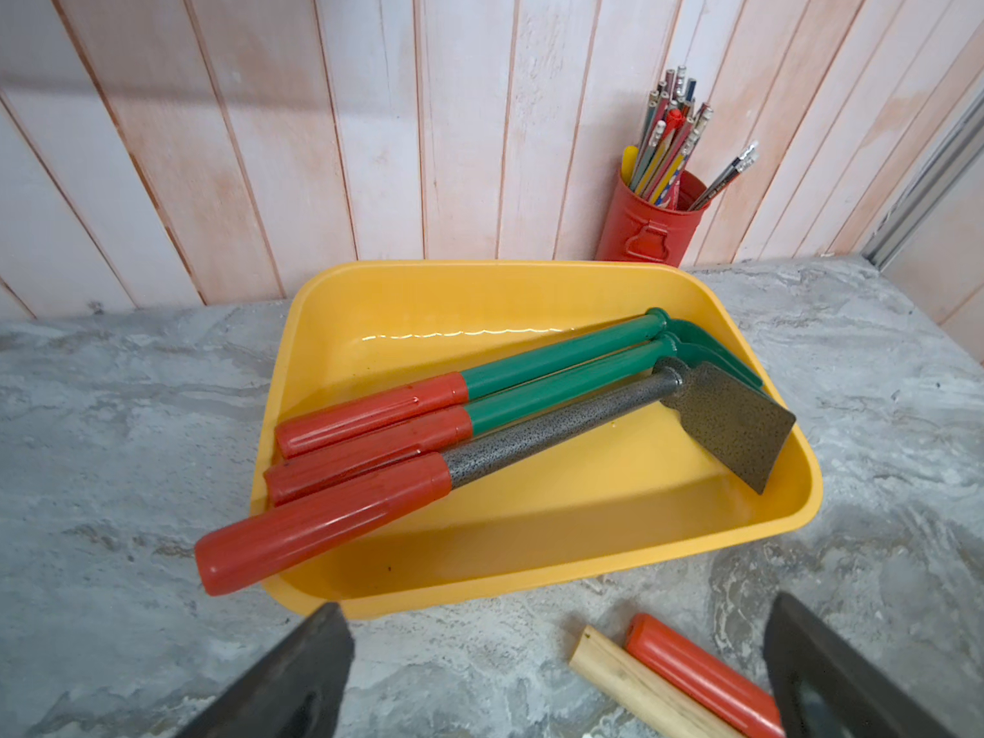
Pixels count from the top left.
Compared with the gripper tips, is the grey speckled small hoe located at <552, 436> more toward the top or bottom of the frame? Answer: The grey speckled small hoe located at <552, 436> is nearer the top of the frame than the gripper tips.
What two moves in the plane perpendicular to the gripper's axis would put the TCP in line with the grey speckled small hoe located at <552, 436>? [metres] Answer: Shift 0.003 metres to the left and 0.083 metres down.
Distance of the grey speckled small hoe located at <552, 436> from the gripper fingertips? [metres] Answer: Looks like 0.200 metres.
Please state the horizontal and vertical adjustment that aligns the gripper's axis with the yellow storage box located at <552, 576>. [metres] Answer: The sideways and vertical offset from the gripper's axis to the yellow storage box located at <552, 576> is 0.002 metres to the left and 0.102 metres down.
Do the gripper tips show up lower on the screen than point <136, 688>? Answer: No.
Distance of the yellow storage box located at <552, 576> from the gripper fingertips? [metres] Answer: Looks like 0.137 metres.
